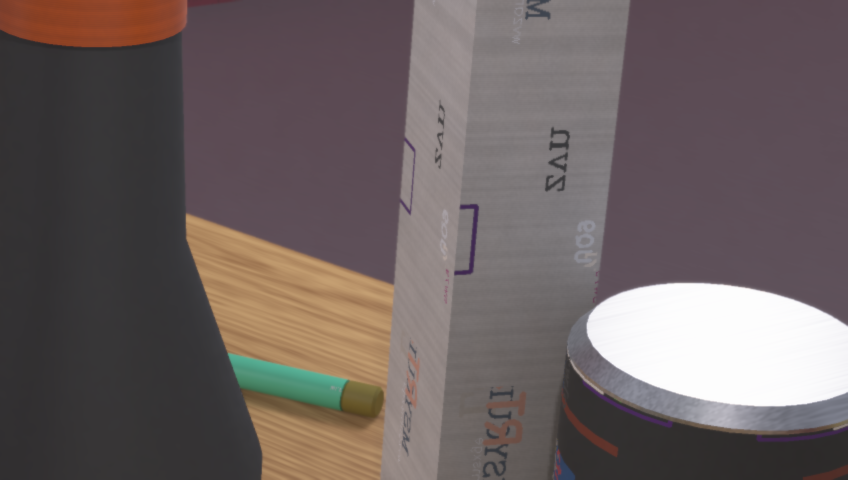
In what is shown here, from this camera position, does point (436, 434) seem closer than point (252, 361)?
Yes

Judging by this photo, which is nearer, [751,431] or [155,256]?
[155,256]

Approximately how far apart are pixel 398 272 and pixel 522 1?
0.100 meters

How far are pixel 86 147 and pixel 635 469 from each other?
18.7 centimetres

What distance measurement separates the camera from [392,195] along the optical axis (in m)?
2.680

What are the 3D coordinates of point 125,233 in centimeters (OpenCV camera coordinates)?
(-4.6, -0.1, 31.2)

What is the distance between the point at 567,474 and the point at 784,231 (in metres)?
2.234

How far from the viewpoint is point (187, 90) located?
3.024m

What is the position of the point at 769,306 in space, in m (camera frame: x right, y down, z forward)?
(0.084, 0.016, 0.491)

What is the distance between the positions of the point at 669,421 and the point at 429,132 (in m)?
0.107

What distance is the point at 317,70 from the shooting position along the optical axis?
316.1cm

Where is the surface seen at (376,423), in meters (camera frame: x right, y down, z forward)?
(-0.015, 0.060, 0.658)

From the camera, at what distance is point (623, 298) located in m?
0.490

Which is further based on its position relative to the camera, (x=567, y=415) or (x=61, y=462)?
(x=567, y=415)

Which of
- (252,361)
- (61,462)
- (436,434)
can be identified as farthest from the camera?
(252,361)

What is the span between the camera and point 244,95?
3.021 meters

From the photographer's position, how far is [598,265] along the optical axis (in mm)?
504

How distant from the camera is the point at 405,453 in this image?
1.777 feet

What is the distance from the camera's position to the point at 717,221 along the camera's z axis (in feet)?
8.783

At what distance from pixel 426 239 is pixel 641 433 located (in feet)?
0.305

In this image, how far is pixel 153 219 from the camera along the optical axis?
12.40 inches

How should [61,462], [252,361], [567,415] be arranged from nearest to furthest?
1. [61,462]
2. [567,415]
3. [252,361]

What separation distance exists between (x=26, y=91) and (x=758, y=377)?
20.8 cm
